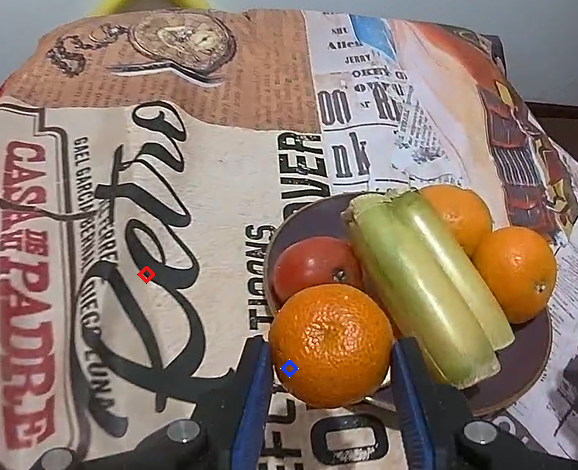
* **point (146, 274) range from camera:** 267 mm.
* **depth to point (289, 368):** 115 mm.
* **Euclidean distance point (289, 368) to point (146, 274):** 178 mm.
